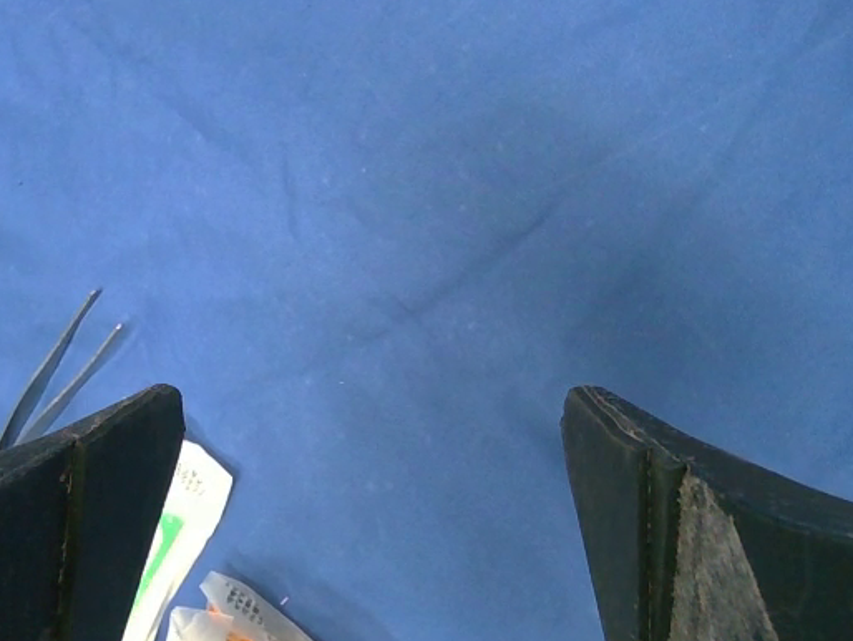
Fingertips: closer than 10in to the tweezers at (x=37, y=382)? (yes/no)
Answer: yes
